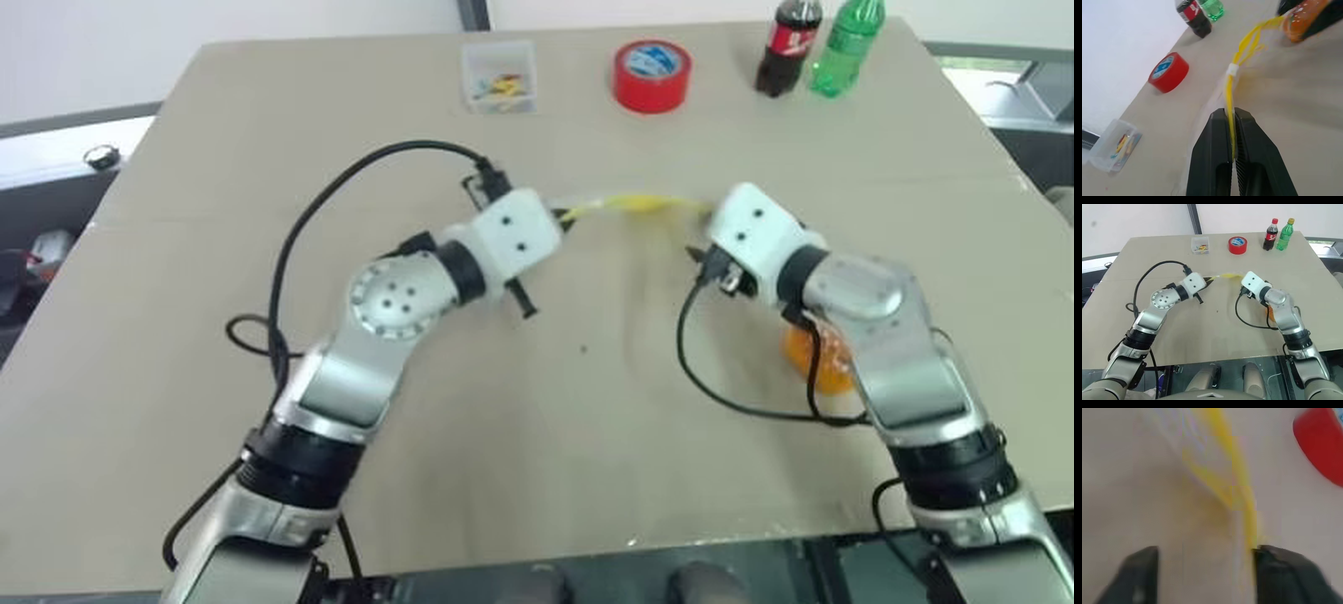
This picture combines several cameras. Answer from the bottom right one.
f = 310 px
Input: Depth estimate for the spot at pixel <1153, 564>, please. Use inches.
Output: 3.3 in
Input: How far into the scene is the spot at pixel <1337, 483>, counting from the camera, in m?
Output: 0.397 m
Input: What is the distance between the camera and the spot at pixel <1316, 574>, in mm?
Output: 73 mm
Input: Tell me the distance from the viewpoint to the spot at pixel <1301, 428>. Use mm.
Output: 389 mm
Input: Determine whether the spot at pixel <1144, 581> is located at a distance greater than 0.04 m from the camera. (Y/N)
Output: Y
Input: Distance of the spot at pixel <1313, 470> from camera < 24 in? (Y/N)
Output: Y
